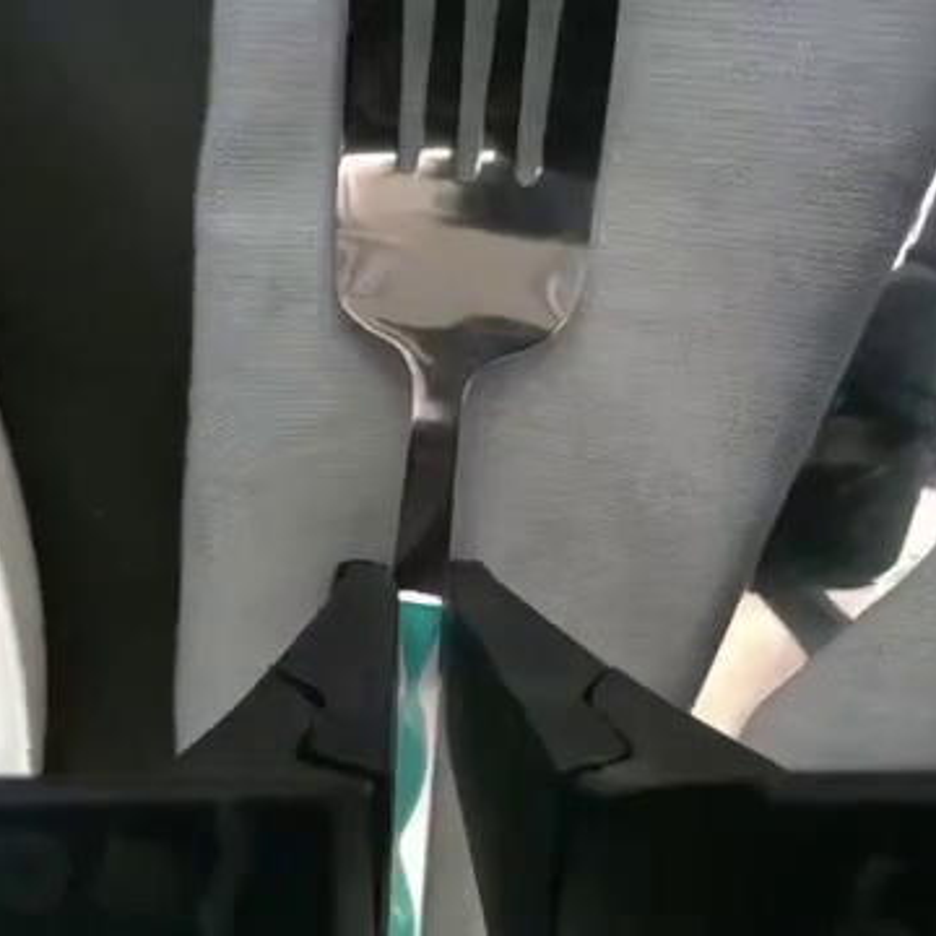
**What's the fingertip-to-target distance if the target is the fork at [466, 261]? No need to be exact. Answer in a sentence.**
The separation between the fingertips and the fork at [466, 261] measures 44 mm.

